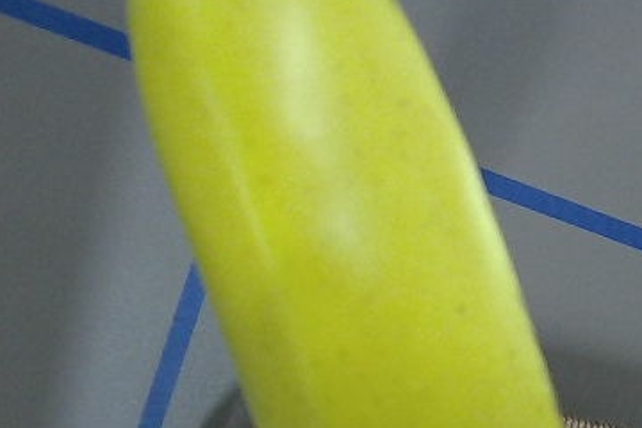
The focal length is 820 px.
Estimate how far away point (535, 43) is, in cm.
36.8
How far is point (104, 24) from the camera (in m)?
0.346
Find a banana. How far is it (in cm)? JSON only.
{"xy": [327, 184], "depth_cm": 9.6}
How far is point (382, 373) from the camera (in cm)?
9.7
